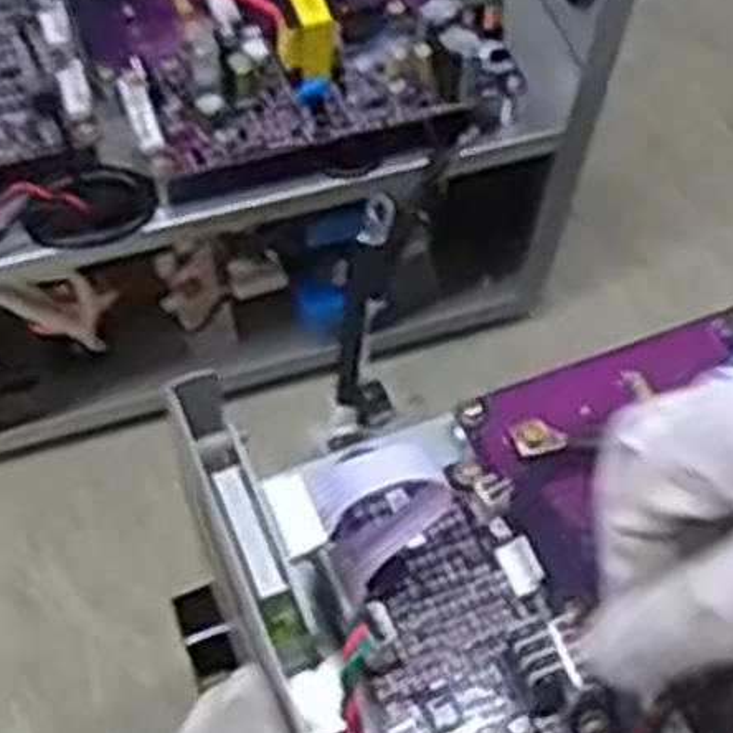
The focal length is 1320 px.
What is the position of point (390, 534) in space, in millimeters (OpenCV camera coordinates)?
(7, 48, 381)

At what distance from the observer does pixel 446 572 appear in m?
0.389

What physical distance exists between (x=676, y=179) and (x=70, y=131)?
34.2cm

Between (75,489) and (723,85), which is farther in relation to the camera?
(723,85)

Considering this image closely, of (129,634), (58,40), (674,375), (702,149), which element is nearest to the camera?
(674,375)

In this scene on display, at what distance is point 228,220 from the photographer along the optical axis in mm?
491

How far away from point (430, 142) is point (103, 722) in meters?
0.260

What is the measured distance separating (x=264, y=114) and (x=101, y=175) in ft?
0.208

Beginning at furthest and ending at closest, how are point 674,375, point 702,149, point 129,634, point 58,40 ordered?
point 702,149, point 129,634, point 58,40, point 674,375

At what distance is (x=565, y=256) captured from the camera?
0.647 metres

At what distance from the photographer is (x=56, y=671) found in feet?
1.761

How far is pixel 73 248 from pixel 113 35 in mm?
96

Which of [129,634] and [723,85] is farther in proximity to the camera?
[723,85]

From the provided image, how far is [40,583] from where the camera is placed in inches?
21.93

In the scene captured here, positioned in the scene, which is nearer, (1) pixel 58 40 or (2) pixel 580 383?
(2) pixel 580 383

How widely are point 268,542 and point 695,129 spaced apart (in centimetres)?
44.5

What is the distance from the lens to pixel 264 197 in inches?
19.10

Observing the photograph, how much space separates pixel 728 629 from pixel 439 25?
0.254 meters

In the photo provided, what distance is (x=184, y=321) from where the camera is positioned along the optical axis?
59.3 cm

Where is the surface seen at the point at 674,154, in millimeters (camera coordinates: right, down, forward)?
(163, -113, 692)

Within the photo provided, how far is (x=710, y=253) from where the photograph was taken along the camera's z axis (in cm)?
65.5

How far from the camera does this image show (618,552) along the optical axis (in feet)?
1.143

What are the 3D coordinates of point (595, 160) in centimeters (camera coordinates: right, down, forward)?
(11.9, -10.7, 67.8)
